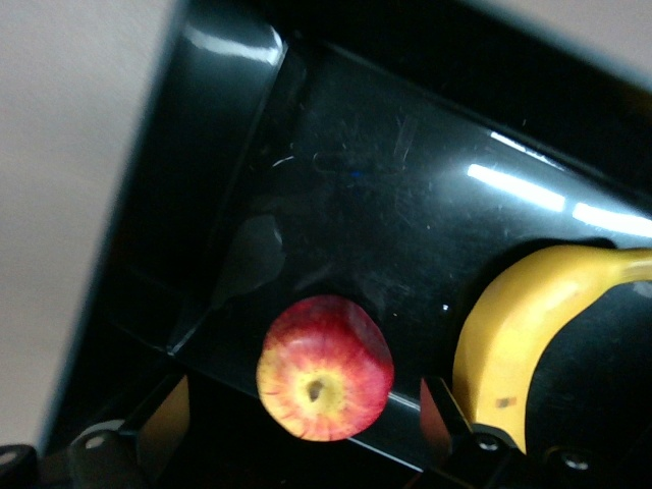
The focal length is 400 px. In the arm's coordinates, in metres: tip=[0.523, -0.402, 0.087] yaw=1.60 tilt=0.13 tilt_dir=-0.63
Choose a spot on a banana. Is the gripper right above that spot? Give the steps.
Banana: at (524, 308)
Spot straight below the gripper: (310, 373)
Offset right in the picture ≈ 0.107 m
Offset up in the picture ≈ 0.023 m
Picture right, in the arm's axes = (cos(yaw), sin(yaw)) = (cos(1.60), sin(1.60)) = (-0.029, 1.000)
Picture up, in the arm's axes = (-sin(yaw), cos(yaw)) = (-1.000, -0.029)
Move = offset right × picture right + offset up × picture up = 0.107 × (-0.029, 1.000) + 0.023 × (-1.000, -0.029) = (-0.026, 0.106) m
Goal = tip + move = (0.523, -0.402) + (-0.026, 0.106) = (0.497, -0.296) m
Distance to move = √((-0.026)² + 0.106²) = 0.109 m
Lined up (within 0.02 m)? 0.109 ≥ 0.02, so no
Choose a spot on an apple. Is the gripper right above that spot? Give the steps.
Apple: at (324, 372)
Spot straight below the gripper: (310, 373)
Offset right in the picture ≈ 0.006 m
Offset up in the picture ≈ 0.001 m
Picture right, in the arm's axes = (cos(yaw), sin(yaw)) = (cos(1.60), sin(1.60)) = (-0.029, 1.000)
Picture up, in the arm's axes = (-sin(yaw), cos(yaw)) = (-1.000, -0.029)
Move = offset right × picture right + offset up × picture up = 0.006 × (-0.029, 1.000) + 0.001 × (-1.000, -0.029) = (-0.001, 0.006) m
Goal = tip + move = (0.523, -0.402) + (-0.001, 0.006) = (0.522, -0.396) m
Distance to move = √((-0.001)² + 0.006²) = 0.006 m
Lined up (within 0.02 m)? 0.006 < 0.02, so yes
